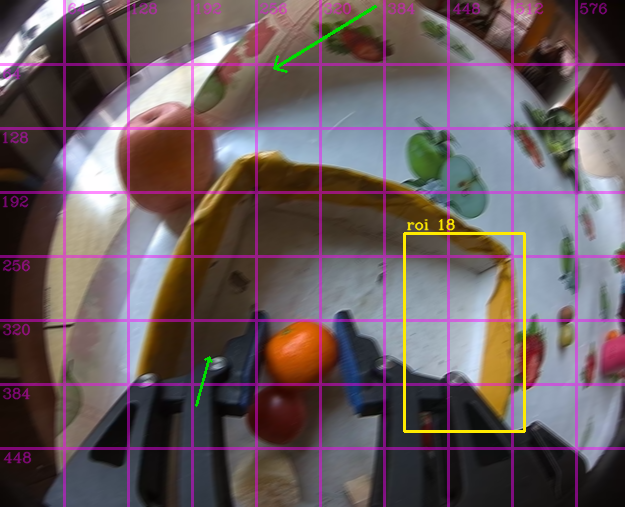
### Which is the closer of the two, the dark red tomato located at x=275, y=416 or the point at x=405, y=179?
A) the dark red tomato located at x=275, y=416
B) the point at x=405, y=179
A

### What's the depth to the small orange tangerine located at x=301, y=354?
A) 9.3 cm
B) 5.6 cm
A

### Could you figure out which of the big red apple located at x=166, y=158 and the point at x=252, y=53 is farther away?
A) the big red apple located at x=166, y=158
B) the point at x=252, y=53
B

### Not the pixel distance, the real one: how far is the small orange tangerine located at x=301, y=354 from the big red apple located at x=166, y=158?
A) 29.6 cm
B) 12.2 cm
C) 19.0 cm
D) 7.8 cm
B

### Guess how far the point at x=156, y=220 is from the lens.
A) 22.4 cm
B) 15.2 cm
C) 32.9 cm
B

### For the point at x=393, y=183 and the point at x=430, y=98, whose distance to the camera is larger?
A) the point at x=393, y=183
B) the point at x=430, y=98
B

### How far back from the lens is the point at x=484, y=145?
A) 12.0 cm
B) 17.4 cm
B

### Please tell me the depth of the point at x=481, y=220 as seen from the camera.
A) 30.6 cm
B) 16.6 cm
B

